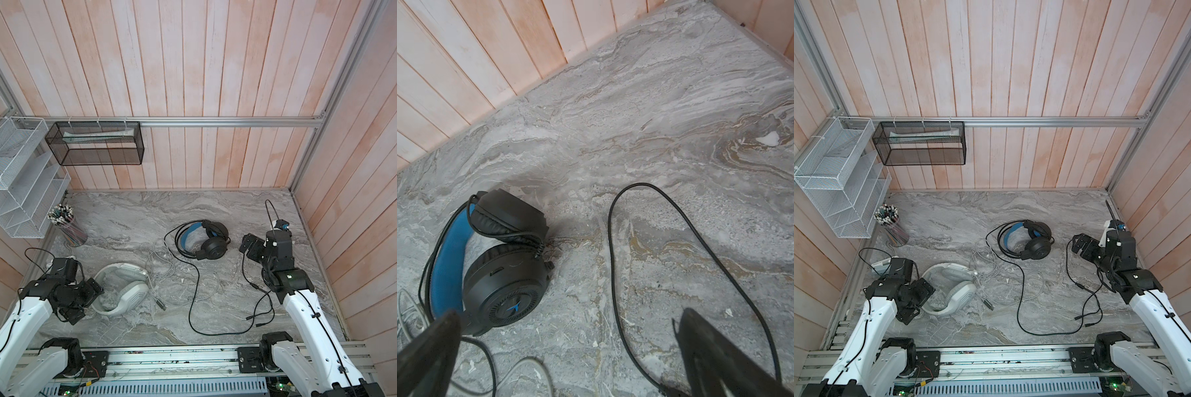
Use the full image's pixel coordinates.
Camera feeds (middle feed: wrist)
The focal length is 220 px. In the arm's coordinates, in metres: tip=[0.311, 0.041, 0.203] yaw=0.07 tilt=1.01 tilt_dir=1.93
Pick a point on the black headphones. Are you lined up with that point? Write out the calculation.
Black headphones: at (503, 271)
Going straight down, the gripper lands at: (636, 317)
Gap right in the image ≈ -0.116 m
Gap up in the image ≈ 0.042 m
Image right, in the arm's axes = (cos(yaw), sin(yaw)) = (cos(0.07), sin(0.07)) = (0.998, 0.070)
Image up, in the arm's axes = (-sin(yaw), cos(yaw)) = (-0.070, 0.998)
Move = gap right × image right + gap up × image up = -0.116 × (0.998, 0.070) + 0.042 × (-0.070, 0.998) = (-0.119, 0.034) m
New position = tip + move = (0.311, 0.041) + (-0.119, 0.034) = (0.192, 0.075) m
Length of the move = √((-0.119)² + 0.034²) = 0.124 m
Lined up (within 0.02 m)? 0.124 ≥ 0.02, so no
